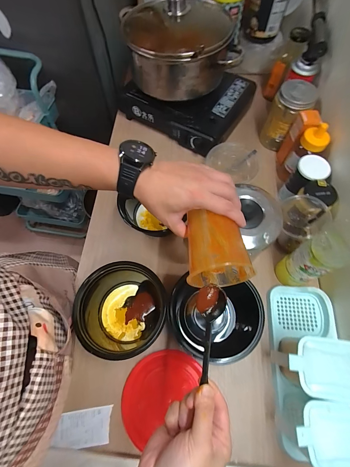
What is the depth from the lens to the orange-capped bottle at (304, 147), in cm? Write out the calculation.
Edge pixels: (278, 176), (328, 126)
Real size parallel to the image plane ≈ 17.0 cm
Size in pixels = sqrt((328 - 278)^2 + (176 - 126)^2) = 71 px
Focal length ≈ 230 px
Distance from the camera = focal length * real size / size in pixels = 230 * 17.0 / 71 = 55.1 cm
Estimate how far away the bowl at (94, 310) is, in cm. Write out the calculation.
Edge pixels: (119, 261), (119, 360)
Real size parallel to the image plane ≈ 19.6 cm
Size in pixels = 360 - 261 = 99 px
Distance from the camera = focal length * real size / size in pixels = 230 * 19.6 / 99 = 45.5 cm
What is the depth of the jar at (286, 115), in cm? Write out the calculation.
Edge pixels: (306, 81), (266, 148)
Real size parallel to the image plane ≈ 21.0 cm
Size in pixels = sqrt((306 - 266)^2 + (148 - 81)^2) = 78 px
Distance from the camera = focal length * real size / size in pixels = 230 * 21.0 / 78 = 61.9 cm
